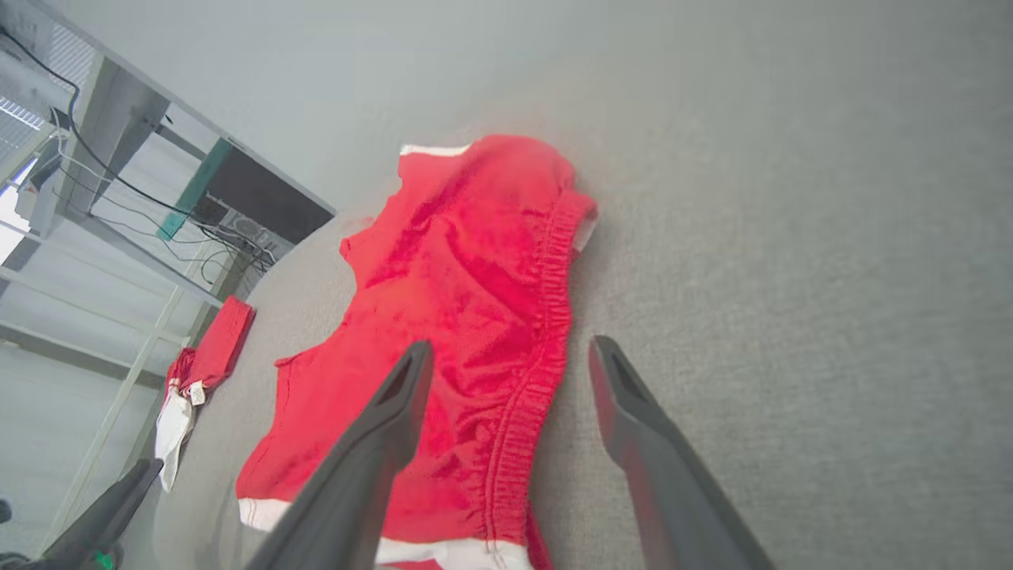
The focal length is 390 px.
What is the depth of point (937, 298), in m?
0.129
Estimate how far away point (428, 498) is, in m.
0.176
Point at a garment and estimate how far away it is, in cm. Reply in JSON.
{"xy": [462, 254], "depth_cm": 25.2}
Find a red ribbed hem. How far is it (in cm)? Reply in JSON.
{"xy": [525, 412], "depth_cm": 17.4}
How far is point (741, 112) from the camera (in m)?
0.218
